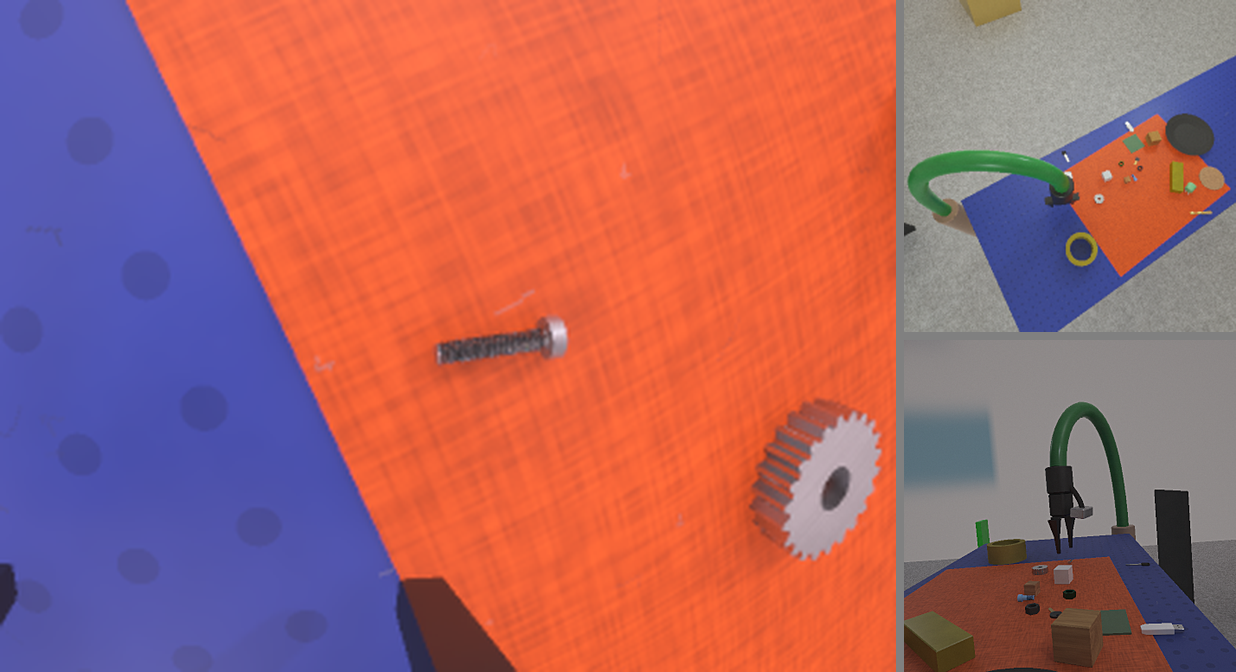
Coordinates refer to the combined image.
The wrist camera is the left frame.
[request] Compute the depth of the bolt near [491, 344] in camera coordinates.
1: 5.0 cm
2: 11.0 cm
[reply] 2: 11.0 cm
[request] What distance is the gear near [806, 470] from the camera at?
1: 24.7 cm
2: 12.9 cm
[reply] 2: 12.9 cm
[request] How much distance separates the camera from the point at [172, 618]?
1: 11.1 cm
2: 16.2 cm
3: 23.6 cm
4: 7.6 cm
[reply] 1: 11.1 cm
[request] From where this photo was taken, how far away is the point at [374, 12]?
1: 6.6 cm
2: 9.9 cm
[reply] 2: 9.9 cm
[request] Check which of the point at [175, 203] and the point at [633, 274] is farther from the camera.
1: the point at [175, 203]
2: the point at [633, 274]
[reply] 2: the point at [633, 274]
